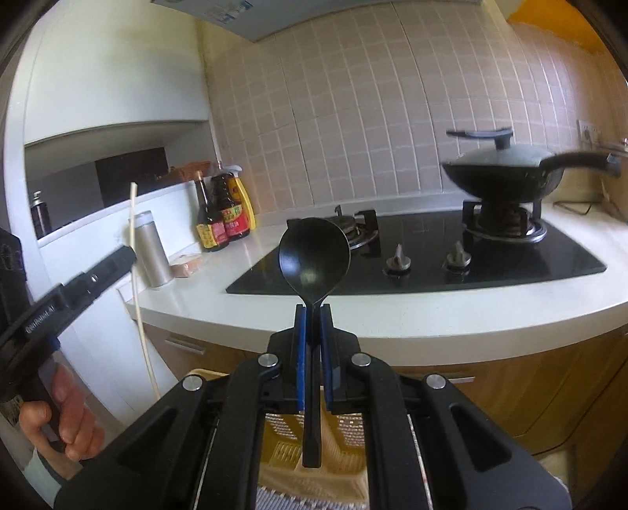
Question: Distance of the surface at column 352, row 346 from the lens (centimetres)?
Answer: 8.6 centimetres

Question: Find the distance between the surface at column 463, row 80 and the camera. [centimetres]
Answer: 49.8 centimetres

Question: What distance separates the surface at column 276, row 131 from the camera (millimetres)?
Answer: 787 millimetres

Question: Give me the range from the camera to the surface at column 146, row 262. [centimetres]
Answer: 51.7 centimetres

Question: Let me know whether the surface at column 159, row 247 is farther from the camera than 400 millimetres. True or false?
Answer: True

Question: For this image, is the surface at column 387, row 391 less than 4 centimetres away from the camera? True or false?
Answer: False

